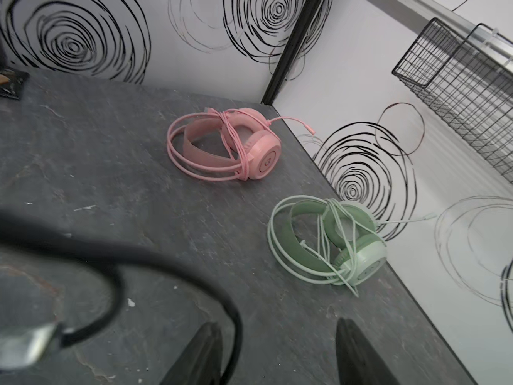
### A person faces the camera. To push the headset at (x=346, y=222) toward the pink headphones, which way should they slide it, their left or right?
Right.

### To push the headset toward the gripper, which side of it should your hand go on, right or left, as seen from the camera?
Right.

